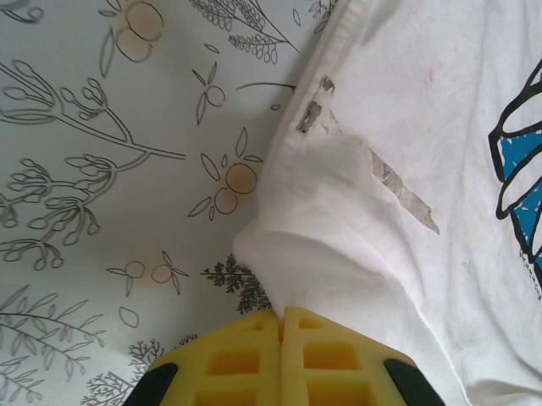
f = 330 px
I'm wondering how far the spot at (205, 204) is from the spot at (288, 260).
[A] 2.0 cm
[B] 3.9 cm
[B] 3.9 cm

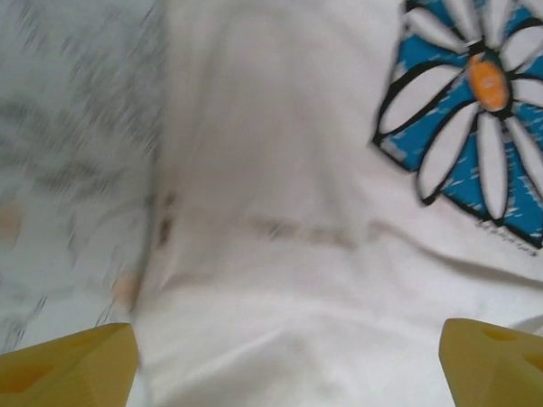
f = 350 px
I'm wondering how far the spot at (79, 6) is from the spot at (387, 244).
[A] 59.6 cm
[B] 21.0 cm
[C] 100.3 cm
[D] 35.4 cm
[B] 21.0 cm

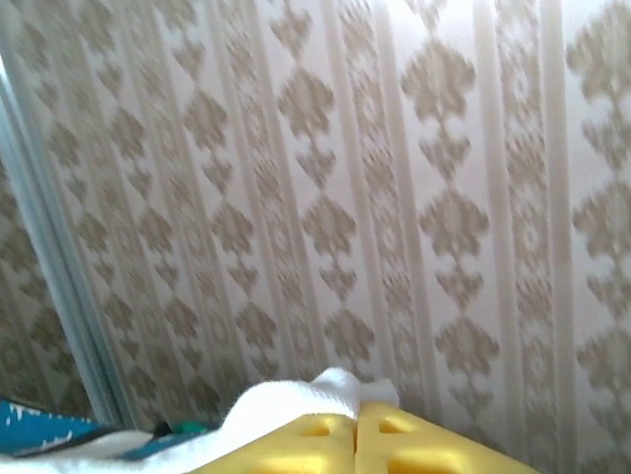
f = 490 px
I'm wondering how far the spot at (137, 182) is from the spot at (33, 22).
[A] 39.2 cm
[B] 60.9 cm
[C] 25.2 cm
[C] 25.2 cm

